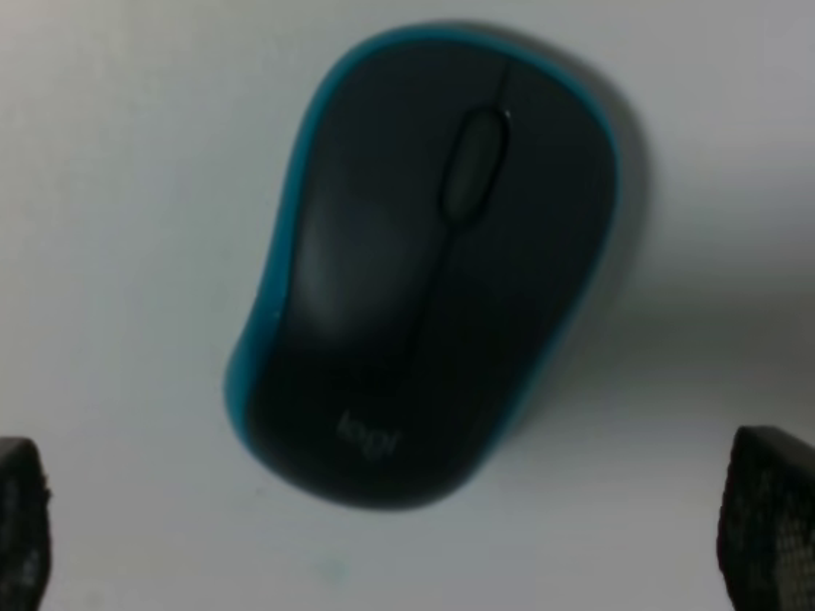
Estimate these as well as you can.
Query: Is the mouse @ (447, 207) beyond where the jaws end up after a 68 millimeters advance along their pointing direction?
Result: no
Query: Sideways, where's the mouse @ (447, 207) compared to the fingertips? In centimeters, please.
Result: right 1.3 centimeters
